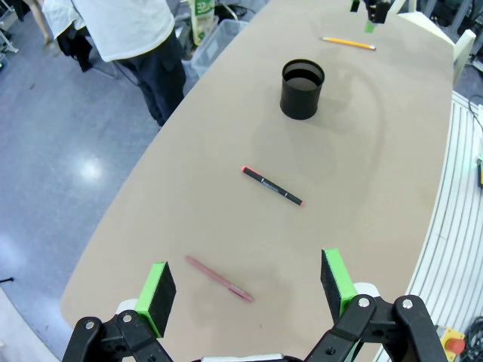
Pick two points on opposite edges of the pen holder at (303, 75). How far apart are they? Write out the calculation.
Actual size: about 7.3 cm
Edges: (282, 88), (320, 91)
Apparent size = sqrt((320 - 282)^2 + (91 - 88)^2) = 38 px
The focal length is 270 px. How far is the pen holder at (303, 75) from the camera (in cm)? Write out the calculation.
Depth = focal length * actual size / apparent size = 270 * 7.3 / 38 = 51.9 cm
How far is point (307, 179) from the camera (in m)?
0.517
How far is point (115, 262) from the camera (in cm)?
49.6
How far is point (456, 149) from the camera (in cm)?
64.7
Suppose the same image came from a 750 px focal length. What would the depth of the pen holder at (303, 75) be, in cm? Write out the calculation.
Depth = focal length * actual size / apparent size = 750 * 7.3 / 38 = 144.1 cm
